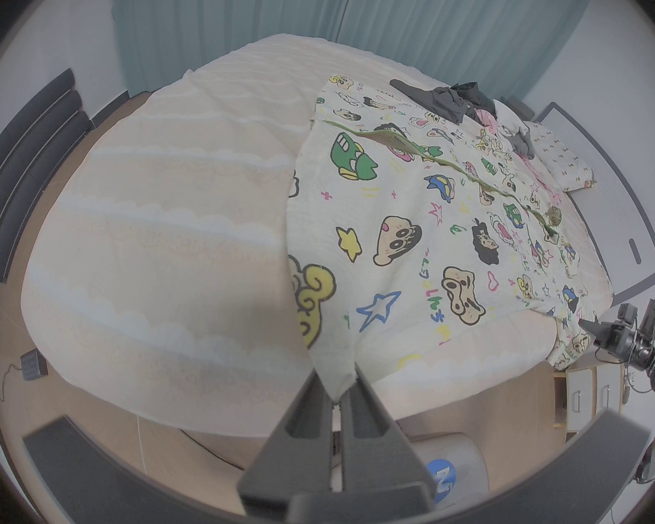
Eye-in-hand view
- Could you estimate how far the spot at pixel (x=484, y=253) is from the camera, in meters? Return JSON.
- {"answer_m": 0.157}
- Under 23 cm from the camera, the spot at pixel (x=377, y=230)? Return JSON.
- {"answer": true}
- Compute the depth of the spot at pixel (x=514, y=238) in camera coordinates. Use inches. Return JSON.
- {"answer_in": 7.8}
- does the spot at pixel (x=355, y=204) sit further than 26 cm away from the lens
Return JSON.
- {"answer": false}
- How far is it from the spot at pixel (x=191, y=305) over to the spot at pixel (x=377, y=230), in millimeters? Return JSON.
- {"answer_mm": 127}
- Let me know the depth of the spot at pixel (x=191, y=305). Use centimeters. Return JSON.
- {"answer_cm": 9.8}
